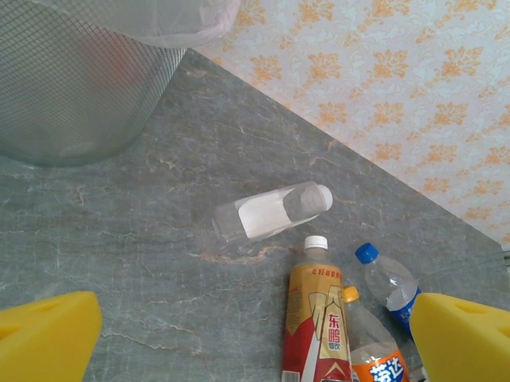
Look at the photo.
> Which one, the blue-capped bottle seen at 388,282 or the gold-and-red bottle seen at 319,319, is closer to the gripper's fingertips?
gold-and-red bottle
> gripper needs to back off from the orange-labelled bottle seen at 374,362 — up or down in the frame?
up
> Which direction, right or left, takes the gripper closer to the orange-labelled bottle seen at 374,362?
right
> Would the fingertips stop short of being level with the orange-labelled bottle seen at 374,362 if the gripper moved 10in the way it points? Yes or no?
no
